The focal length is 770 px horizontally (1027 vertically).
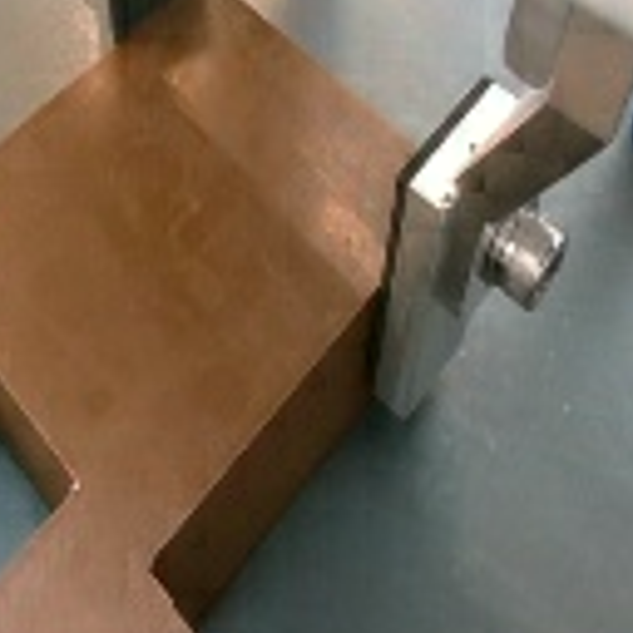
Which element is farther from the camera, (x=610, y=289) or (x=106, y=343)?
(x=610, y=289)

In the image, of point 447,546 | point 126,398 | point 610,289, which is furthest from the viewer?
point 610,289

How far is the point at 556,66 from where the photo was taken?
0.326 ft

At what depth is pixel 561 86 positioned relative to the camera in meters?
0.10

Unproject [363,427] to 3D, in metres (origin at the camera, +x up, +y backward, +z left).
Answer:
(-0.016, -0.146, -0.008)

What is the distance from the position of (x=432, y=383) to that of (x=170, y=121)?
6.0cm

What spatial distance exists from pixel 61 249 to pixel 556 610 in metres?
0.10

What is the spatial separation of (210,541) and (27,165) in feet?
0.20

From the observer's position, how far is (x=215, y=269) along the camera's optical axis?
4.96 inches

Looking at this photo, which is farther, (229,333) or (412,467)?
(412,467)

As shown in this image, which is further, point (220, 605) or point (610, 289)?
point (610, 289)

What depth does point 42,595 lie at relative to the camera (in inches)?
3.91

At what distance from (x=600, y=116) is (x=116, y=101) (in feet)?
0.28

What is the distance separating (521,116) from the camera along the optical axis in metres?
0.11

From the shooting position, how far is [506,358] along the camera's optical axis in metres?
0.16

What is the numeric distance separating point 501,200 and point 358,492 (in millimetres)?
50

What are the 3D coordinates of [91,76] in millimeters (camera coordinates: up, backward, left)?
(34, -144, 42)

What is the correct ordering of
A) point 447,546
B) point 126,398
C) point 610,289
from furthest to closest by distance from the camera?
point 610,289 → point 447,546 → point 126,398

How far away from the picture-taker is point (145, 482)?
0.11 m

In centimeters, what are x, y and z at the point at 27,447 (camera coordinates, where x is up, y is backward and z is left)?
(-1.6, -12.1, 4.7)

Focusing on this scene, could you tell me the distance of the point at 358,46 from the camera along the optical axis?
0.19 m

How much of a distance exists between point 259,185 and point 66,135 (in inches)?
1.40

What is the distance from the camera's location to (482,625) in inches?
5.18
